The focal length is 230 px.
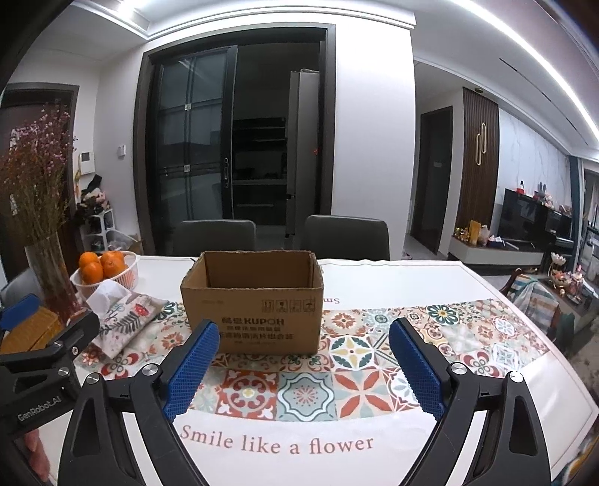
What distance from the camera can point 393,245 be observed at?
167.0 cm

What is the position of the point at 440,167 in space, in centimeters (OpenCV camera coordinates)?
(194.6, -127.7, 266.2)

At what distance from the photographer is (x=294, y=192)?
1741 millimetres

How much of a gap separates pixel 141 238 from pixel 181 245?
1.150 m

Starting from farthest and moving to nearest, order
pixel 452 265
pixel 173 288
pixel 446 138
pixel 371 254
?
pixel 446 138 > pixel 371 254 > pixel 452 265 > pixel 173 288

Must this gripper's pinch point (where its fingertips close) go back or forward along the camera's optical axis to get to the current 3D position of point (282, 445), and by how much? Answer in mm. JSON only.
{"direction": "forward", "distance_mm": 104}

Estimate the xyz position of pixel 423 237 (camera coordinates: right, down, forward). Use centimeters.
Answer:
(191.4, -31.8, 330.9)

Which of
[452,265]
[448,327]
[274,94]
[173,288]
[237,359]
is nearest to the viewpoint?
[237,359]

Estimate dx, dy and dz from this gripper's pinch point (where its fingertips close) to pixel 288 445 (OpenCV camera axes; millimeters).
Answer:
(-20, 217, 105)

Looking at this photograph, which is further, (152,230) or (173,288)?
(152,230)

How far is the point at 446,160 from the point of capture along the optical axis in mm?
2466

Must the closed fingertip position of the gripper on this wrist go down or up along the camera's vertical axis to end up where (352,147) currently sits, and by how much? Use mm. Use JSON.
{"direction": "up", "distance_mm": 765}

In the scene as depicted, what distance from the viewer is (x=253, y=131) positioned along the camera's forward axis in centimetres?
306.5

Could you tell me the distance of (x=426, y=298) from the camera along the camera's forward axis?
0.578 meters

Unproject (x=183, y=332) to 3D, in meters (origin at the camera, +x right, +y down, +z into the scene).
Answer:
(-0.258, 0.161, 0.432)

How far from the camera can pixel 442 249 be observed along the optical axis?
268.1 cm

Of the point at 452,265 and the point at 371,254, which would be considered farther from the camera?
the point at 371,254

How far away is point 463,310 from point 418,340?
58.8cm

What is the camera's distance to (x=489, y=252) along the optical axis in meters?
2.045

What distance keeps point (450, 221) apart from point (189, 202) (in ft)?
9.501

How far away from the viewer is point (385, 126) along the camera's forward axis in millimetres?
1318

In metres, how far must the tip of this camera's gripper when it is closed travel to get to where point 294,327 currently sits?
0.252

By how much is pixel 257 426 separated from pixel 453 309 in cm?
54.5

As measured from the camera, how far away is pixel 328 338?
446mm

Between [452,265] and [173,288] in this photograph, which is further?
[452,265]

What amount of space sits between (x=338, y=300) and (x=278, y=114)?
3.275 m

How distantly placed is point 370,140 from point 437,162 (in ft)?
6.926
